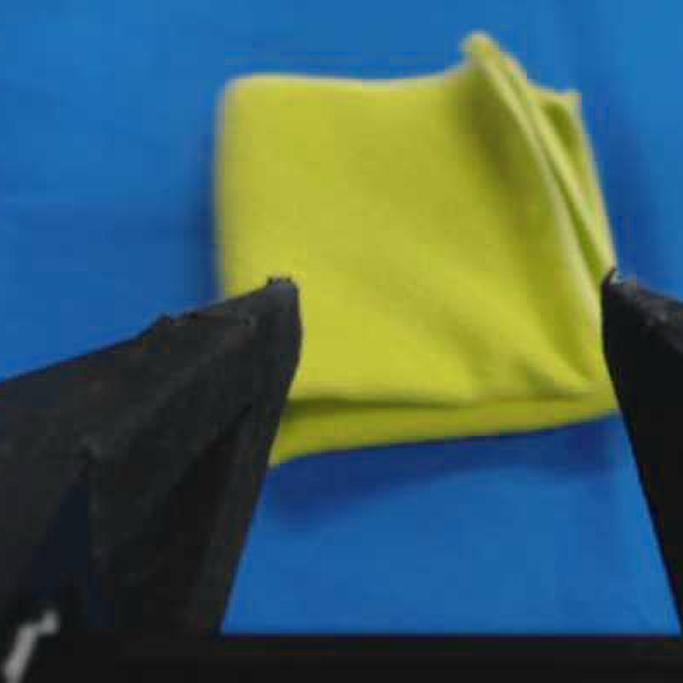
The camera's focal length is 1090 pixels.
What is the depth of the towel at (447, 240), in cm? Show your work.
True size ≈ 13.6 cm
Opposite edges: (218, 273), (605, 218)
Size in the image = √((605 - 218)² + (273 - 218)²) = 391 px
Distance from the camera = focal length × true size / size in the image = 1090 × 13.6 / 391 = 37.9 cm
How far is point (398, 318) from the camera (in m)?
0.358
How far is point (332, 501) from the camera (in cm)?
35.4
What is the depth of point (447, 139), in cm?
40.9
